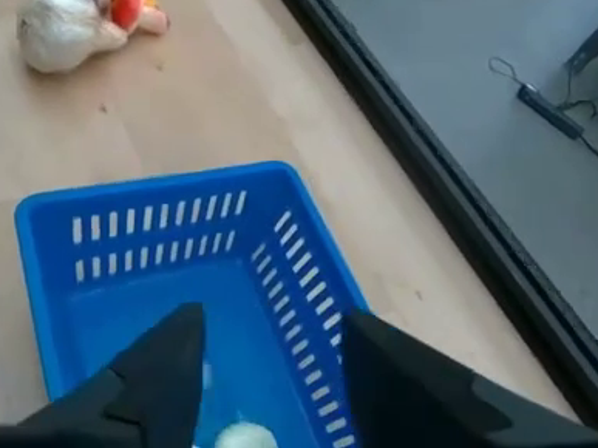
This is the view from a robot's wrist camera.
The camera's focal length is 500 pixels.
The distance from the camera to the surface at [308, 280] comes out to 0.22 meters.
The distance from the camera to the blue basket at [136, 291] comes out to 0.22 meters.
From where the picture was taken, the surface at [98, 258] is about 0.20 meters away.
In this photo, of the surface at [289, 397] and the surface at [108, 16], the one closer to the camera is the surface at [289, 397].
